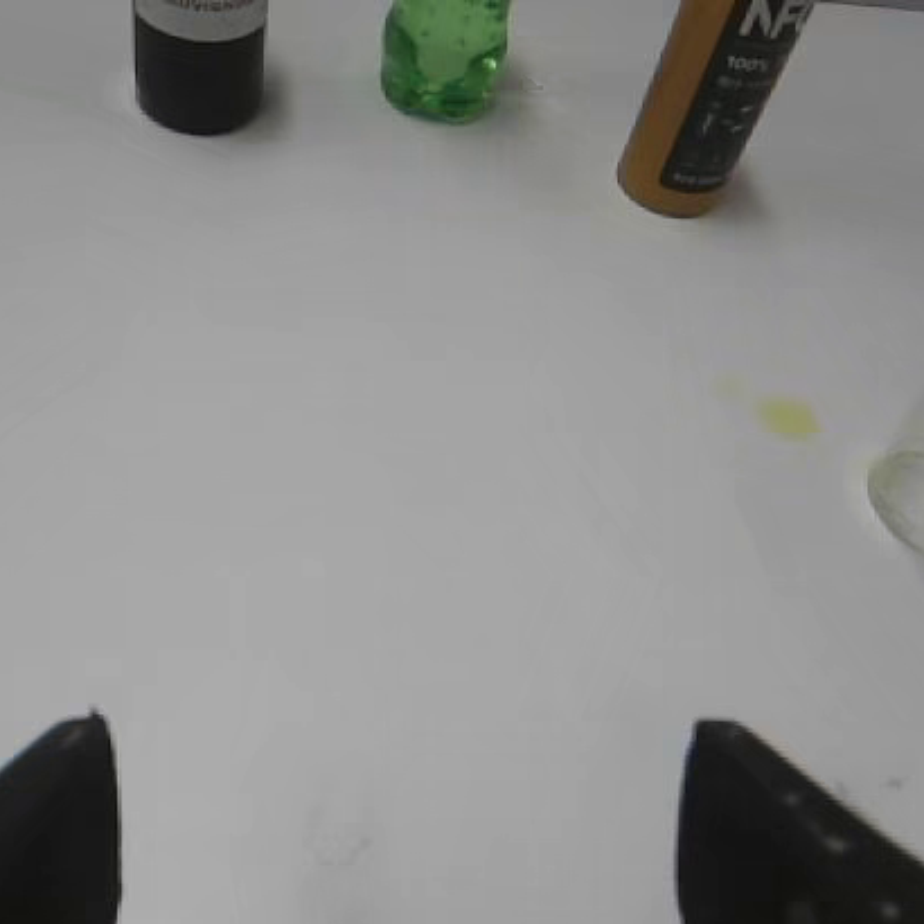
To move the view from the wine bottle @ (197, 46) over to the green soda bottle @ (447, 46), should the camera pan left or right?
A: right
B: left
A
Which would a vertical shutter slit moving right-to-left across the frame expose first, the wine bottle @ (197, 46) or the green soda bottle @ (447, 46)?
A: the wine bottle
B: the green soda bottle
B
